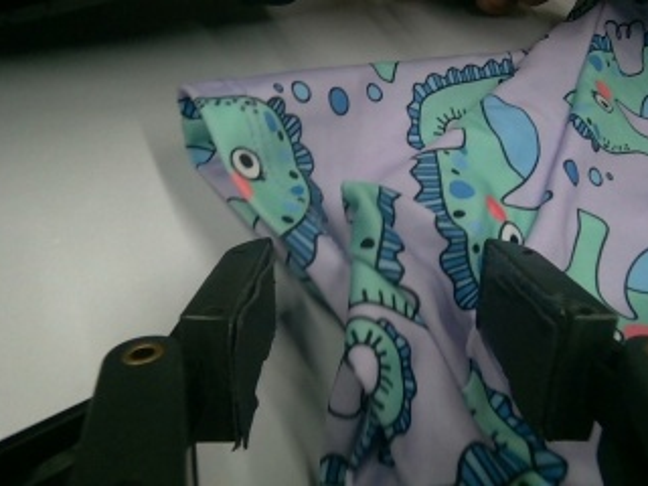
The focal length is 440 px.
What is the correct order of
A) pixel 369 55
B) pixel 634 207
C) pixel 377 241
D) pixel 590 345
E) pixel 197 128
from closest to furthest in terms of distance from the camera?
pixel 590 345, pixel 377 241, pixel 197 128, pixel 634 207, pixel 369 55

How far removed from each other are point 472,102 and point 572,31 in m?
0.054

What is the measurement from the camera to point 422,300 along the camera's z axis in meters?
0.096

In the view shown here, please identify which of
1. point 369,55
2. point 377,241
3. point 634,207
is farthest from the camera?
point 369,55

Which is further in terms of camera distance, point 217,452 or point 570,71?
point 570,71

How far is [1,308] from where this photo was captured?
0.103 meters

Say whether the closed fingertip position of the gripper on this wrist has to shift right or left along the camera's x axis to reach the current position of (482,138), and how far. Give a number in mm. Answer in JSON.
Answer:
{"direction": "right", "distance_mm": 35}

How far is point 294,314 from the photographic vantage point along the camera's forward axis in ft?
0.353

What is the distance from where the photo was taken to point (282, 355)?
10.5cm

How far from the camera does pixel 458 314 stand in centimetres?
9.0

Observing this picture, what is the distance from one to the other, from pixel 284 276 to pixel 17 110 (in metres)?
0.098

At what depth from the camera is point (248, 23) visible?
6.53 inches

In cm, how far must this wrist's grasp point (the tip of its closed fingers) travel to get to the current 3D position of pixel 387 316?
2.2

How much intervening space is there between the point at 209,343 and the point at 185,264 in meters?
0.053

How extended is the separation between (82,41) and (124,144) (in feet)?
0.159

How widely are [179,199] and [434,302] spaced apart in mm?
76

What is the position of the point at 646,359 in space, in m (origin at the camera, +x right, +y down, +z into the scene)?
(0.044, 0.016, 0.058)

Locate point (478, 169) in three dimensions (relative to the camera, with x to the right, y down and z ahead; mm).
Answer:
(46, -22, 128)

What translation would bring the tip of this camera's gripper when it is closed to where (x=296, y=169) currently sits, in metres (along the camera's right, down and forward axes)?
(-0.021, -0.027, 0.012)

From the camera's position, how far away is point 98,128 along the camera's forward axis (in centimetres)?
13.2

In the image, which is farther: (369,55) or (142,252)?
(369,55)

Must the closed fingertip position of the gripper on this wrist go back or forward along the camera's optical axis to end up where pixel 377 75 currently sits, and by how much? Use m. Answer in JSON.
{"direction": "forward", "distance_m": 0.033}

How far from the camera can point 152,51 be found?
0.151 metres

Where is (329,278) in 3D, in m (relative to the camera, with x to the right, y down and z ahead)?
(0.001, 0.008, 0.096)

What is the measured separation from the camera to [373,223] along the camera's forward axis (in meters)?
0.091

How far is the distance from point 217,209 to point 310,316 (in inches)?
1.59
